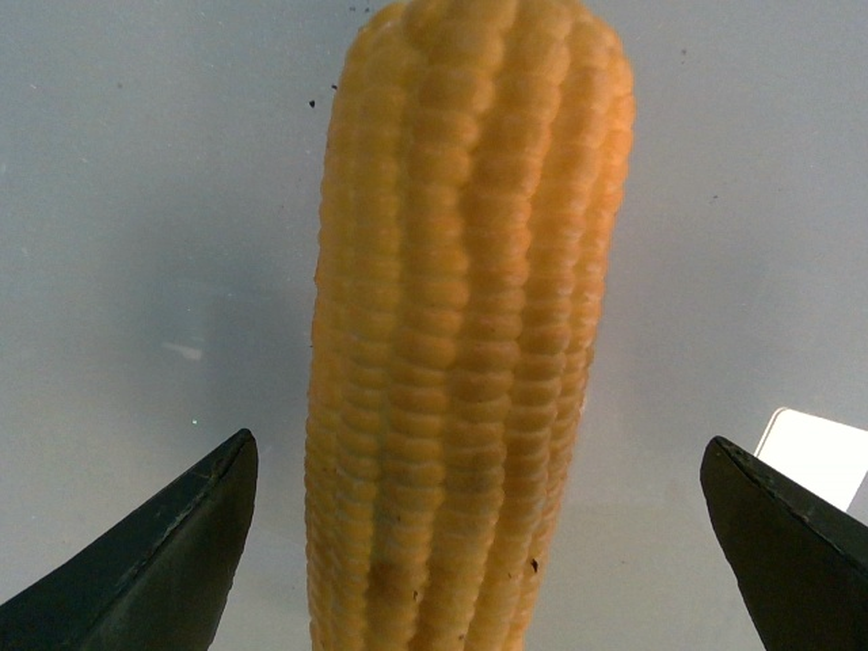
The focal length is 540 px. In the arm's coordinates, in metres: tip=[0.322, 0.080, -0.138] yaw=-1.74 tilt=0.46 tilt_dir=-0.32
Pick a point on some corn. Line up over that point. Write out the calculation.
Corn: at (461, 311)
Going straight down, the gripper lands at: (476, 453)
Error right in the picture ≈ -0.007 m
Error up in the picture ≈ 0.027 m
Picture right, in the arm's axes = (cos(yaw), sin(yaw)) = (cos(-1.74), sin(-1.74)) = (-0.168, -0.986)
Picture up, in the arm's axes = (-sin(yaw), cos(yaw)) = (0.986, -0.168)
Move = error right × picture right + error up × picture up = -0.007 × (-0.168, -0.986) + 0.027 × (0.986, -0.168) = (0.028, 0.002) m
Goal = tip + move = (0.322, 0.080) + (0.028, 0.002) = (0.350, 0.082) m
Length of the move = √(0.028² + 0.002²) = 0.028 m
Lined up before moving (within 0.02 m)? 0.028 ≥ 0.02, so no
